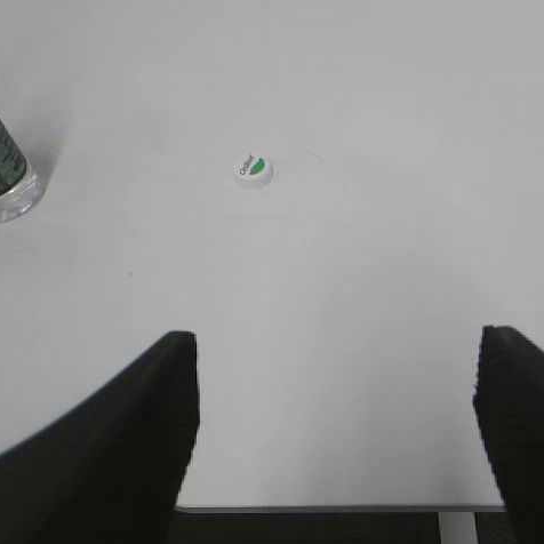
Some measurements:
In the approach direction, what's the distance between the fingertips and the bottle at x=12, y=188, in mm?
316
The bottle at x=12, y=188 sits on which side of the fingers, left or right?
left
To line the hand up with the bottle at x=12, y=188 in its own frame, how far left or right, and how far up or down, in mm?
242 left, 58 down
